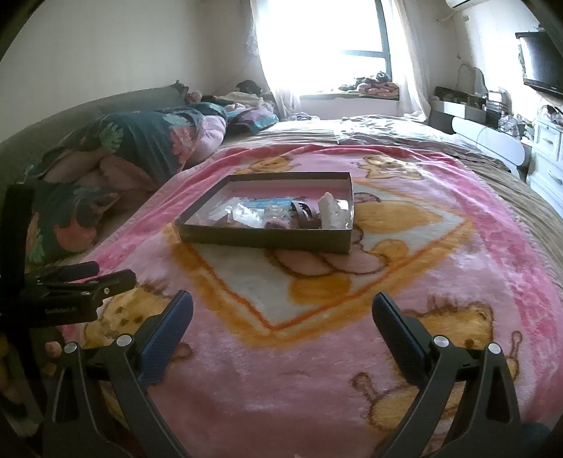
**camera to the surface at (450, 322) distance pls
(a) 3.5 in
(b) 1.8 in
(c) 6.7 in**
c

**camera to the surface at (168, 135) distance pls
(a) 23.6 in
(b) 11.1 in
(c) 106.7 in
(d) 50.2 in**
a

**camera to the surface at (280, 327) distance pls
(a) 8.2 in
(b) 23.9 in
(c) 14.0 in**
a

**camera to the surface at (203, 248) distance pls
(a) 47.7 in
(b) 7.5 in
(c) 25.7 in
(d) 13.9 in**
d

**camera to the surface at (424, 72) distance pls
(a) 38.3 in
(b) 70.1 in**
b

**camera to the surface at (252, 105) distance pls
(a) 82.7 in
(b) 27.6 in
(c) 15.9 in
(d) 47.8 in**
a

